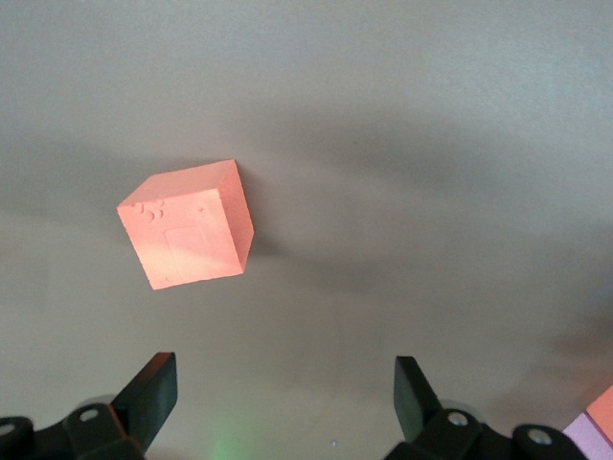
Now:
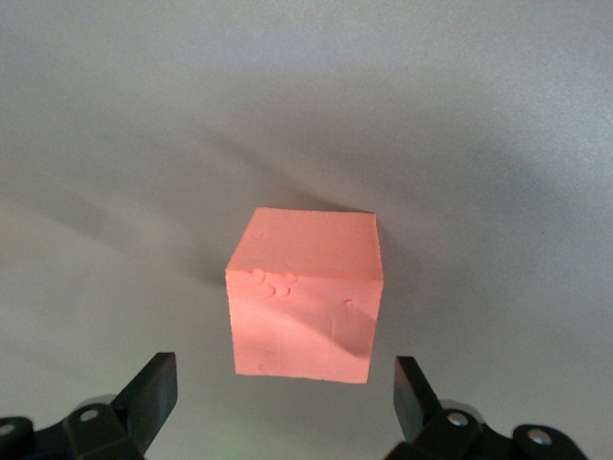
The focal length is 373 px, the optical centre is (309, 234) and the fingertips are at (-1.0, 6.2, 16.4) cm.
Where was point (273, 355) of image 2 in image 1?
[172, 267]
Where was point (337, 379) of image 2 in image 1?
[223, 274]
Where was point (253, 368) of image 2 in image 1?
[163, 281]
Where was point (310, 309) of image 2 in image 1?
[180, 222]
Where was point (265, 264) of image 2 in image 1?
[144, 199]
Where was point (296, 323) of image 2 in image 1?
[175, 237]
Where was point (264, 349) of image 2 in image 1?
[164, 264]
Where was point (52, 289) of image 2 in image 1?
[24, 283]
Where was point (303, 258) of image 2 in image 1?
[170, 191]
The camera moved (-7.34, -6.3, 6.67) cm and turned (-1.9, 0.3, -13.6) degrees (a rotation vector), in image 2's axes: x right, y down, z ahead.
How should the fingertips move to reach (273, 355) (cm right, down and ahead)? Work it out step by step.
Match in image 1: (172, 267)
Lens distortion: small
With the camera's turn undone = (172, 267) rotated by (1.9, -0.3, 13.6) degrees = (167, 221)
Parallax in y = 221 - 355 = -134 px
Pixels from centre = 221 - 234 = -13 px
Depth = (focal length * move down - pixels from centre * move ahead) / parallax = (373 * (-6.3) - (-13) * 6.67) / (-134) = (-2349.9 - (-86.71)) / (-134) = -2263.19 / (-134) = 16.9 cm
Right of the camera = (x - centre x) * depth / focal length = (273 - 309) * 16.9 / 373 = -1.6 cm
Down from the camera = (y - centre y) * depth / focal length = (355 - 234) * 16.9 / 373 = 5.5 cm
From the fingertips = (right, down, depth) - fingertips = (-1.6, 5.5, 16.9) - (-1.0, 6.2, 16.4) = (-0.6, -0.7, 0.5) cm
Is that point where the fingertips would close? maybe
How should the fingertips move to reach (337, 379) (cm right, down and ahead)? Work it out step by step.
Match in image 1: (223, 274)
Lens distortion: small
With the camera's turn undone = (223, 274) rotated by (1.9, -0.3, 13.6) degrees = (216, 240)
Parallax in y = 240 - 379 = -139 px
Pixels from centre = 240 - 234 = 6 px
Depth = (focal length * move down - pixels from centre * move ahead) / parallax = (373 * (-6.3) - 6 * 6.67) / (-139) = (-2349.9 - 40.02) / (-139) = -2389.92 / (-139) = 17.2 cm
Right of the camera = (x - centre x) * depth / focal length = (337 - 309) * 17.2 / 373 = 1.3 cm
Down from the camera = (y - centre y) * depth / focal length = (379 - 234) * 17.2 / 373 = 6.7 cm
From the fingertips = (right, down, depth) - fingertips = (1.3, 6.7, 17.2) - (-1.0, 6.2, 16.4) = (2.3, 0.5, 0.8) cm
Is that point where the fingertips would close? maybe
